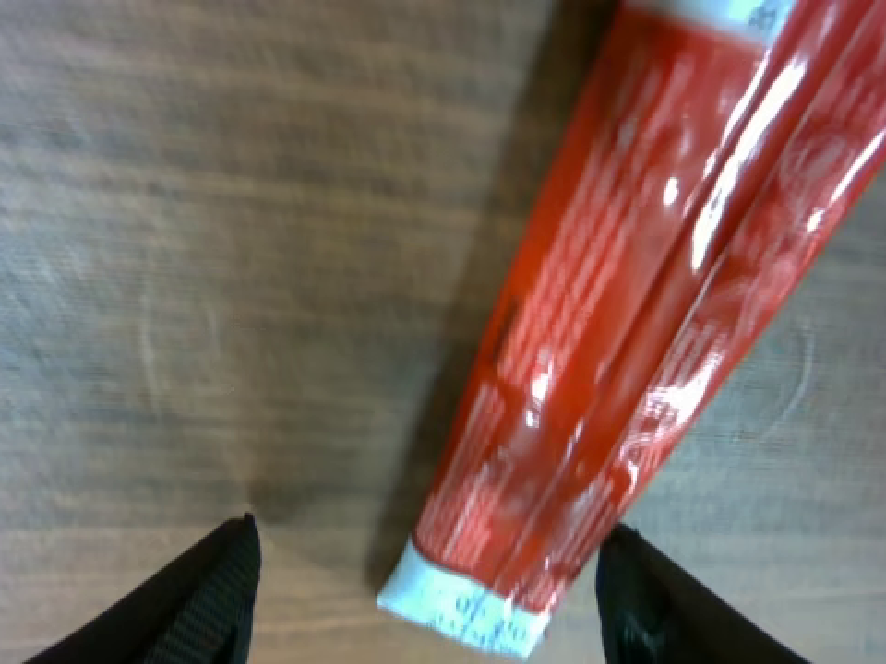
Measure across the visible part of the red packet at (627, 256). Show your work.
Physical span ≈ 3.1 cm
Edges: (541, 193), (749, 346)
Span in the image = √((749 - 541)² + (346 - 193)²) = 258 px
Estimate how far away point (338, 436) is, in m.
0.09
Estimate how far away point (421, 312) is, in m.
0.08
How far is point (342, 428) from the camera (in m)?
0.09
